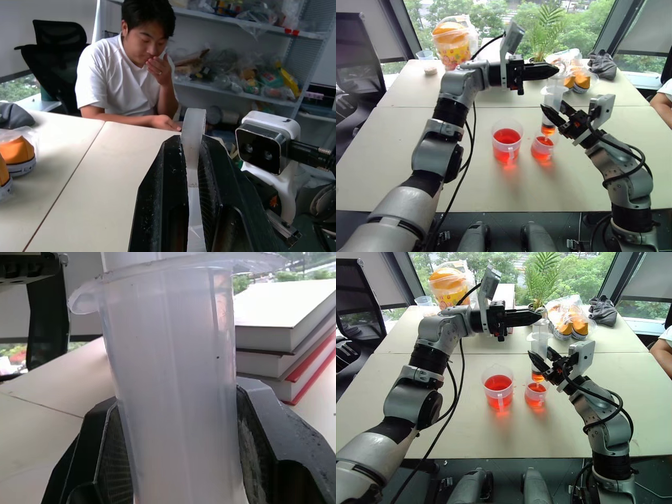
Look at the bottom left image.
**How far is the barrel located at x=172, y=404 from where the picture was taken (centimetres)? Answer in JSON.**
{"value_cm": 8.3}

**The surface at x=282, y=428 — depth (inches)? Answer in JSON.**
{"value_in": 2.8}

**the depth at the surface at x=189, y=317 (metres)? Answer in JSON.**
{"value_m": 0.079}

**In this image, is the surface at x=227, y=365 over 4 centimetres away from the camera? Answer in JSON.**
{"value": true}

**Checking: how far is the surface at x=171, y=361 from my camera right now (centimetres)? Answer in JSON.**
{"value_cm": 8.1}

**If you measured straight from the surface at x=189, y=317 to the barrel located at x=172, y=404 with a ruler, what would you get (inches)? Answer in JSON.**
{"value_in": 0.9}

